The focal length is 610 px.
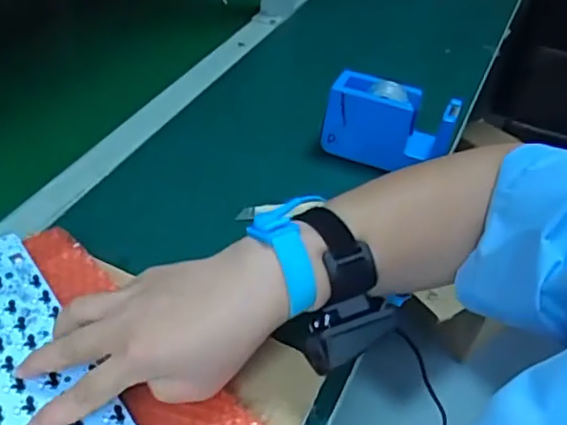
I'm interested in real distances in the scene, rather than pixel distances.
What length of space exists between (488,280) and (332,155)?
0.301 m

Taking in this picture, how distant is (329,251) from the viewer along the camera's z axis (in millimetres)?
397

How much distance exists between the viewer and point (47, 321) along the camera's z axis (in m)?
0.449

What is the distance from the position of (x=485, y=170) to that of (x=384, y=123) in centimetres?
19.0

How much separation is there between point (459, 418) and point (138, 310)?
1122mm

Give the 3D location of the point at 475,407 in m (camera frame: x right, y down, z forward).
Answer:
(0.419, 0.424, 1.335)

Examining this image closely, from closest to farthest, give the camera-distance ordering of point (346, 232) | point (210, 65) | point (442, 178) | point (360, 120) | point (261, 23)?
point (346, 232), point (442, 178), point (360, 120), point (210, 65), point (261, 23)

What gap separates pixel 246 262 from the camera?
0.390 metres

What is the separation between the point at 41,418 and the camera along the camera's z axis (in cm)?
38.0

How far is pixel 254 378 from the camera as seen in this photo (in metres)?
0.444

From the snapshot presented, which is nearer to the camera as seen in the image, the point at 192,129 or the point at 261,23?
the point at 192,129

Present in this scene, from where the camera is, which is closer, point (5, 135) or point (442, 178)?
point (442, 178)

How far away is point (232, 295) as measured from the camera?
0.377 m

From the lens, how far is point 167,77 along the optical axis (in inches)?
38.22

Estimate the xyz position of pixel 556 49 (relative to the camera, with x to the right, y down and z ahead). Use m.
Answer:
(0.704, -0.421, 1.587)

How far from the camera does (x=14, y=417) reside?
0.391 m

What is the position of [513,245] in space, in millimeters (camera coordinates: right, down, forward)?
(143, 21, 383)

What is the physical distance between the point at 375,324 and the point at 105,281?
21.9 centimetres

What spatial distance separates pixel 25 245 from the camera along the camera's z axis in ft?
1.685

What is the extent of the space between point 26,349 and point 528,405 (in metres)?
0.327

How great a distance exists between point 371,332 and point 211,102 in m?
0.414

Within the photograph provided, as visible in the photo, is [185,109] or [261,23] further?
[261,23]

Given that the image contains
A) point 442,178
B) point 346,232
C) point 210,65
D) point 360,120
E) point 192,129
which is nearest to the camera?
point 346,232
